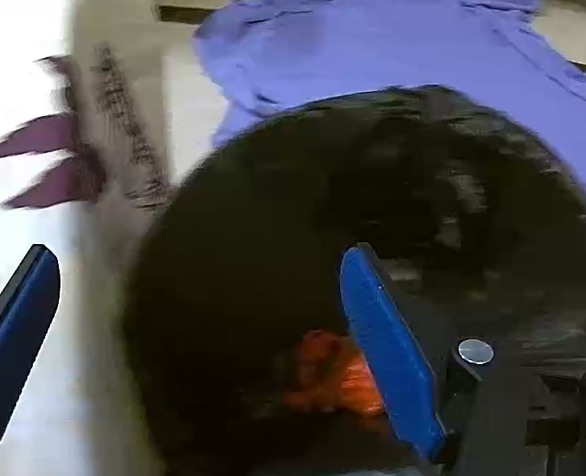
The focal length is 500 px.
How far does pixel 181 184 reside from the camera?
283 mm

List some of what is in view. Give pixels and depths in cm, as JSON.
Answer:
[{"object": "black bin bag", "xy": [377, 220], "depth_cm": 37.4}, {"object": "purple sheet", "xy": [442, 43], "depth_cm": 124.5}]

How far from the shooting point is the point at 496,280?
0.334 m

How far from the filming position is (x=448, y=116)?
0.305 meters

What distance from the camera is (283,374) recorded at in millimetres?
367

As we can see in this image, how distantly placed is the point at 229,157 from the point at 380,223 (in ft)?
0.444

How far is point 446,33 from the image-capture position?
4.163 ft

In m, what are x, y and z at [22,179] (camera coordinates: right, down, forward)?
(-0.118, -0.022, 0.194)

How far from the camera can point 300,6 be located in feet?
4.519

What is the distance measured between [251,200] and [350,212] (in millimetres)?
85

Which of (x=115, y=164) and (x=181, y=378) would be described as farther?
(x=115, y=164)

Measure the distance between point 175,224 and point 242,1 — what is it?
135.1 cm

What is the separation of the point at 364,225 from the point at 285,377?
12.8 centimetres

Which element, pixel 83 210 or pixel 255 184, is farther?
pixel 255 184

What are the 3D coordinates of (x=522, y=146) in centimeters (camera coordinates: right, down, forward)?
(14.8, -5.0, 29.0)

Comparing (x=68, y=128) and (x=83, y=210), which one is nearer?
(x=83, y=210)

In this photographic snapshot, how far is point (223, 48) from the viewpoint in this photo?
127.1cm

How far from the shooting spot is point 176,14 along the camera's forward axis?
1.400 m
